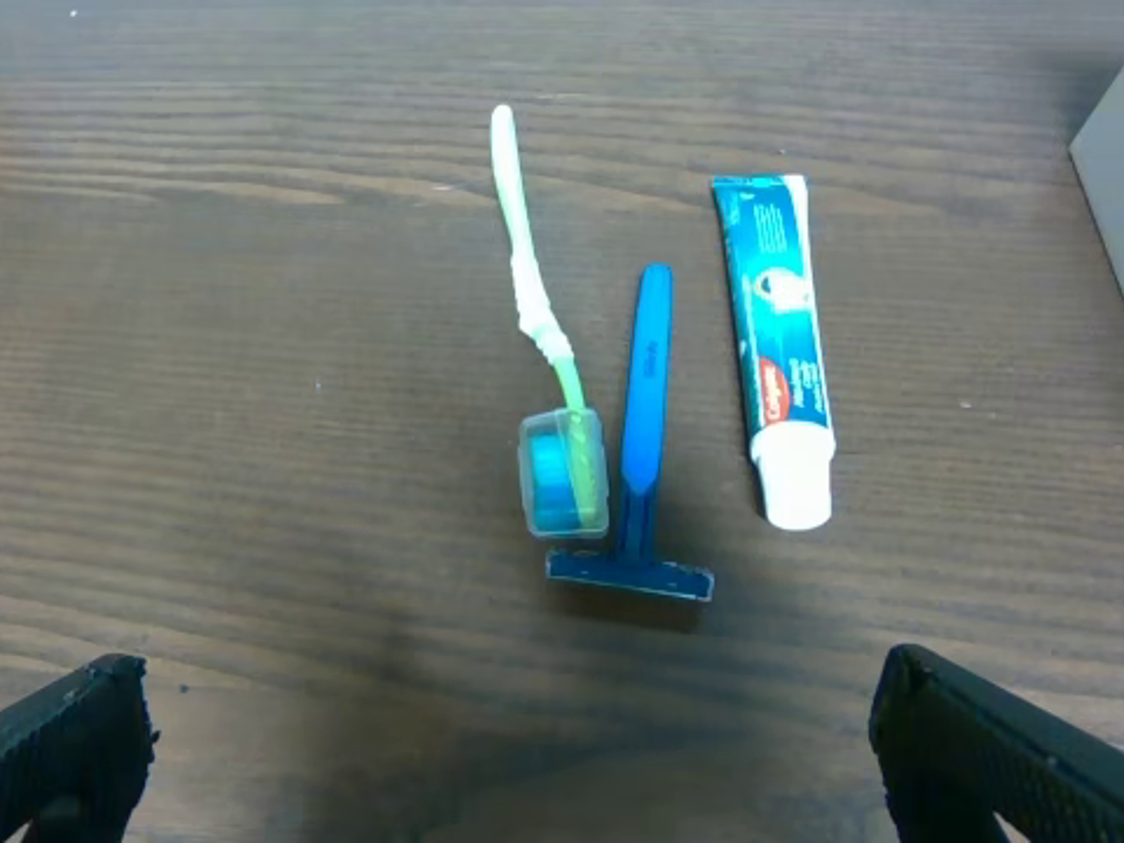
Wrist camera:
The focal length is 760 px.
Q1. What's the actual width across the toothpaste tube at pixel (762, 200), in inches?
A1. 0.8 in

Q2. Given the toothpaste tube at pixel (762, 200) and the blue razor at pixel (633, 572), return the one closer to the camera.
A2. The blue razor

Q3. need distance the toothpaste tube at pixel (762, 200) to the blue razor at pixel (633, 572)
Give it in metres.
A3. 0.140 m

